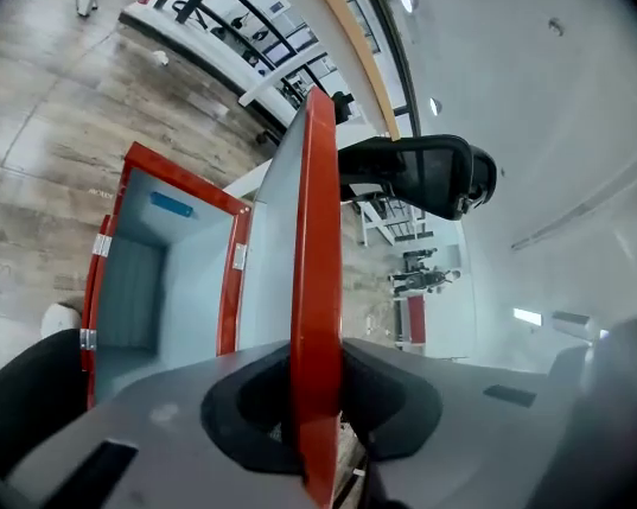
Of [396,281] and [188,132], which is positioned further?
[396,281]

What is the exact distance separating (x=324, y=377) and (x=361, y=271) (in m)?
2.418

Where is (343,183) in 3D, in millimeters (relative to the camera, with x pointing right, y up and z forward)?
(127, 359, 867)

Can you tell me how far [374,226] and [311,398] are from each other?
264.4cm

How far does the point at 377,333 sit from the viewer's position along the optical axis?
276.4 centimetres

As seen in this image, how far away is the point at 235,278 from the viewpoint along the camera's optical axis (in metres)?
0.228

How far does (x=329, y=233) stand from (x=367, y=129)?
1.640 feet

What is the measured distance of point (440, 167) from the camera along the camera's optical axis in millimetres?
555

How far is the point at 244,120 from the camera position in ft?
3.036

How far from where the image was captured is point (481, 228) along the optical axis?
3777mm

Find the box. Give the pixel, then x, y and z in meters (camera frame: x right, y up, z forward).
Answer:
(155, 269), at (-0.544, -0.053, 0.478)

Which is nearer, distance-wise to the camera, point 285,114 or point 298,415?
point 298,415

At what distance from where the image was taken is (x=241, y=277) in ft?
0.773

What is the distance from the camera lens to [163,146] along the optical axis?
0.524m

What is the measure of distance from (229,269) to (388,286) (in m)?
4.147

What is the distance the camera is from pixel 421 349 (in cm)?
397.5

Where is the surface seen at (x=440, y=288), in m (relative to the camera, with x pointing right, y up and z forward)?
(2.658, -0.752, 3.471)

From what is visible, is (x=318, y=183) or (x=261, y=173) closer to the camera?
(x=318, y=183)
